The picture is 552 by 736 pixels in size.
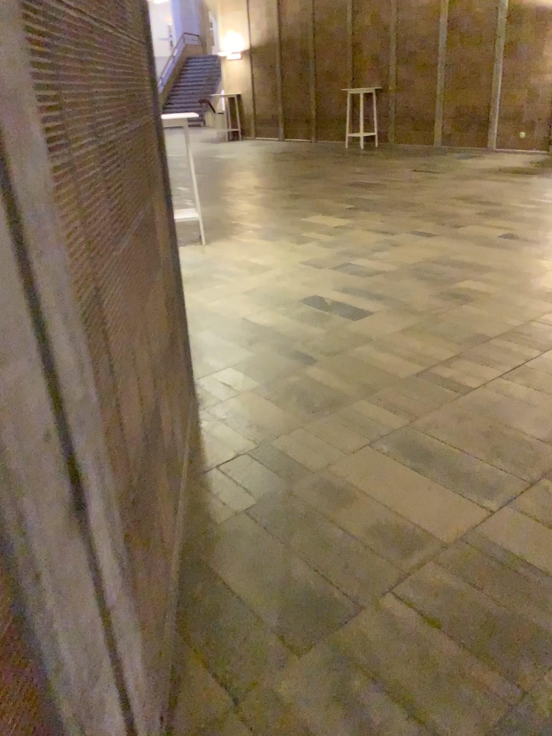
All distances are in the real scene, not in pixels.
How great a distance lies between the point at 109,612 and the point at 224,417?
1.79 metres

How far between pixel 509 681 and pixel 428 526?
2.01 ft

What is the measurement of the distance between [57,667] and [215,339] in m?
2.90

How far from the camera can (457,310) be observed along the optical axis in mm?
3982

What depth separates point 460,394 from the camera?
9.73ft

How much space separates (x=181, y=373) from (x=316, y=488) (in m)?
0.68

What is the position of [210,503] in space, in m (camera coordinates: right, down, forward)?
(-0.24, 0.54, 2.30)

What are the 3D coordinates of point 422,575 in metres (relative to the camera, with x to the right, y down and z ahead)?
(0.46, 0.67, 1.90)

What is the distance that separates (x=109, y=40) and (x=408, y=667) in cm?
185

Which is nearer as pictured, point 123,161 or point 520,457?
point 123,161

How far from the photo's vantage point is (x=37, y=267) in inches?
32.9

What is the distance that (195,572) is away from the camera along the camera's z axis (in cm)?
196

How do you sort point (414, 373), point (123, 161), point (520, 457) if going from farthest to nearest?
point (414, 373) → point (520, 457) → point (123, 161)

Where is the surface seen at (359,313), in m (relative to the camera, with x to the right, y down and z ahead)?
(0.56, -0.31, 4.01)

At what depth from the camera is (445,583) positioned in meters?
1.87

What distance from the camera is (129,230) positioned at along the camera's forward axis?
70.9 inches

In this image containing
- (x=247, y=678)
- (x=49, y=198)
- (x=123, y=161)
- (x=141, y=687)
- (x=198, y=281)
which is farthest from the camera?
(x=198, y=281)

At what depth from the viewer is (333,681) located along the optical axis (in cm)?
158

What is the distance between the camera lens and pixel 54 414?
0.91 meters

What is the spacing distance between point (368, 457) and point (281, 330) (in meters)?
1.46

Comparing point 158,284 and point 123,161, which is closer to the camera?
point 123,161

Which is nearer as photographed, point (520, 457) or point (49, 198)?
point (49, 198)

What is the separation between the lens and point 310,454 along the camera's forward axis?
2561mm
